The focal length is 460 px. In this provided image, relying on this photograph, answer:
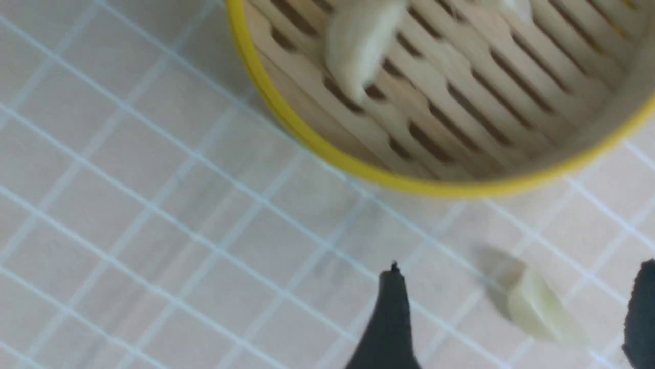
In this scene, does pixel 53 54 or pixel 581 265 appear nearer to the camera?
pixel 53 54

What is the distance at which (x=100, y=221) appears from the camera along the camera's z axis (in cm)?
26.6

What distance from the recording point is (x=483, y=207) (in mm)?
278

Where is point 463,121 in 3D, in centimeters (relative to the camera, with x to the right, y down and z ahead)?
(6.8, -3.9, 25.2)

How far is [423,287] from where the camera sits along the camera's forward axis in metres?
0.282

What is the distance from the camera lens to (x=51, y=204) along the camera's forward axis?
0.263 meters

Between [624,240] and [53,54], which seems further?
[624,240]

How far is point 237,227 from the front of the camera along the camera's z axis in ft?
0.888

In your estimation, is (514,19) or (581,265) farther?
(581,265)

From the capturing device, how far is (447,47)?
0.248 metres

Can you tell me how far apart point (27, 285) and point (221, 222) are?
11.7 centimetres

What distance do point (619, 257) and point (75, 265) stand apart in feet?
1.066

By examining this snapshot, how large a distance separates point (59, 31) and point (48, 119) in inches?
1.88

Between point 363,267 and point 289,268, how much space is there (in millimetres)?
44

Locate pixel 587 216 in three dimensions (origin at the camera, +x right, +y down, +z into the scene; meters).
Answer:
(0.151, 0.014, 0.283)

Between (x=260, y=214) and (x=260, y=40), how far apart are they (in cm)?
9.6

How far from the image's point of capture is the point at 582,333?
29.3 centimetres

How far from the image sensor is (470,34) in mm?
248

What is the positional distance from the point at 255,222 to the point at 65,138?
114 millimetres

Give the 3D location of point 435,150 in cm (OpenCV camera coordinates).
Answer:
(5.4, -2.3, 25.2)

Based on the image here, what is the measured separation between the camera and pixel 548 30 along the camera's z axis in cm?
25.1
